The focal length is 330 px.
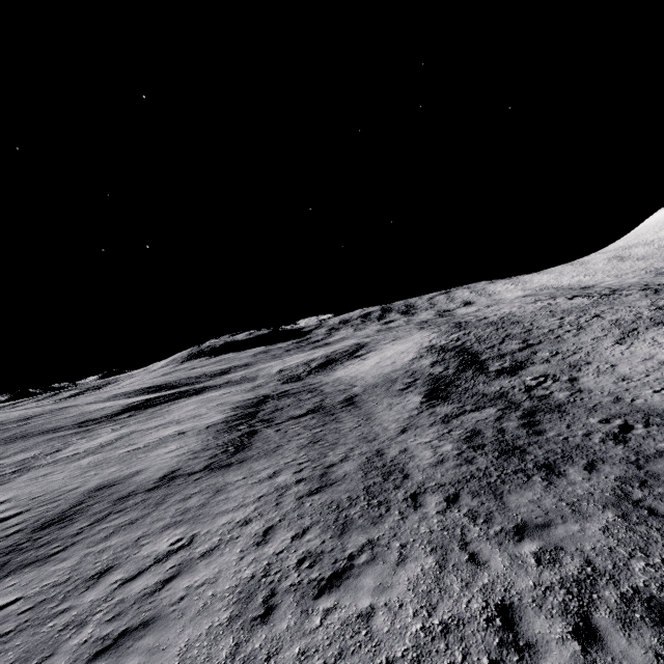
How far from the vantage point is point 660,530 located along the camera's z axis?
6.53 m

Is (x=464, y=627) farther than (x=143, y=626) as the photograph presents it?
No

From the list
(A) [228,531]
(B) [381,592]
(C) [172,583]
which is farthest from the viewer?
(A) [228,531]

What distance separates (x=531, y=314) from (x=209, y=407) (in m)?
39.5

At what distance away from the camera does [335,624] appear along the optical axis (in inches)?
223

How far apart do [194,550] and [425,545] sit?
19.3ft

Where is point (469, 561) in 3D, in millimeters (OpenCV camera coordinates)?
(2708, 4526, 6539)

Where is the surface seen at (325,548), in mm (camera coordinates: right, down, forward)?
(-157, 5047, 7746)

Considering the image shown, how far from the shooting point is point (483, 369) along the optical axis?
24016 millimetres

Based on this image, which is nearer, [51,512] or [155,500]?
[155,500]

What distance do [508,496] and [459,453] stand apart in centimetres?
320

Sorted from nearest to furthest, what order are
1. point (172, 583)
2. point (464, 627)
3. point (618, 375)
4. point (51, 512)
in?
point (464, 627) < point (172, 583) < point (51, 512) < point (618, 375)

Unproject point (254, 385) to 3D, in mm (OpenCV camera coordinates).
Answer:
(-9378, 6483, 40281)

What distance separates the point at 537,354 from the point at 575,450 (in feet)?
54.1

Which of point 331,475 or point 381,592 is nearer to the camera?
point 381,592

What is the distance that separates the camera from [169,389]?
65.2 meters

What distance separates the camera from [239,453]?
1589cm

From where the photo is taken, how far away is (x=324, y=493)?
34.3ft

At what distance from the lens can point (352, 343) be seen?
59.7m

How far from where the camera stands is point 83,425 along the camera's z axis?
33344 millimetres

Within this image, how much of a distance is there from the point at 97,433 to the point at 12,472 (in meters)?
7.44

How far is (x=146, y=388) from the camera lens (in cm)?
7056

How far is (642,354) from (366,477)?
2029 centimetres
